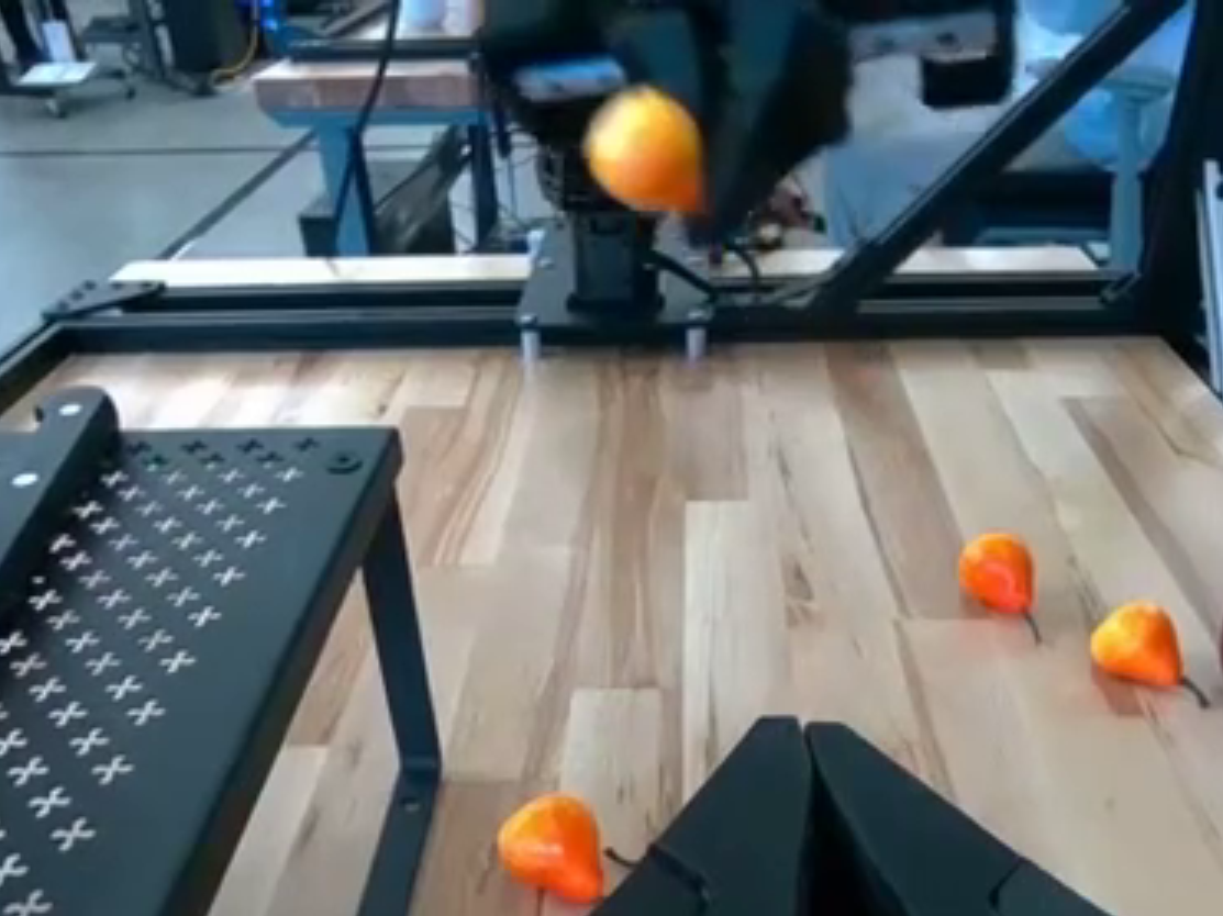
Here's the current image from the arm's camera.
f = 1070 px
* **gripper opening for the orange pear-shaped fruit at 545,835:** 1.2 in
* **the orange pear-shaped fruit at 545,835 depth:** 12.9 in
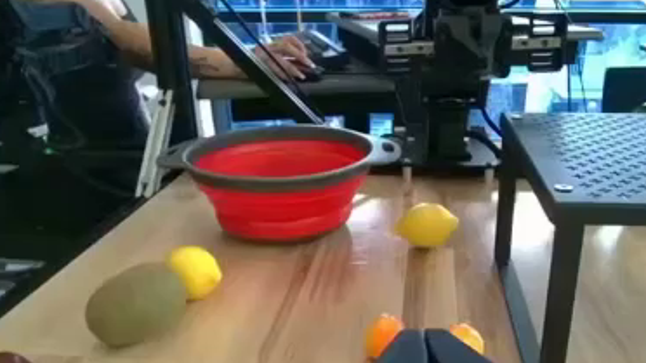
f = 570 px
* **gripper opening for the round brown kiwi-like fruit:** 2.7 in
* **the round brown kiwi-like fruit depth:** 15.5 in
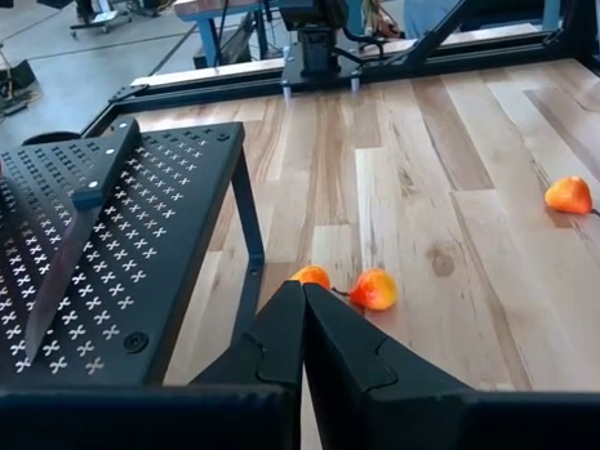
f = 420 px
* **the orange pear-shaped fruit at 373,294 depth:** 12.1 in
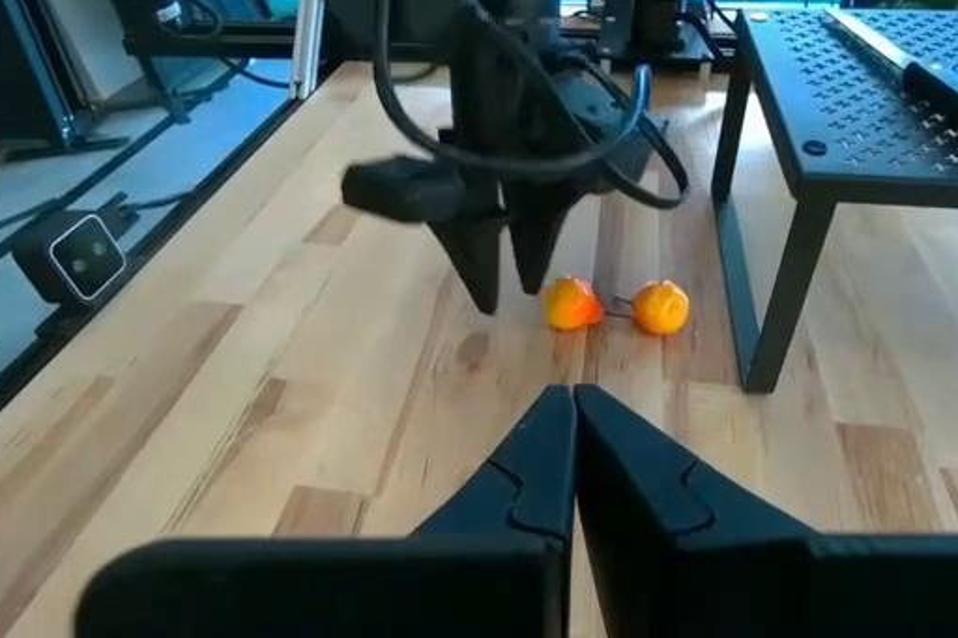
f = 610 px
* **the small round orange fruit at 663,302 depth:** 13.7 in
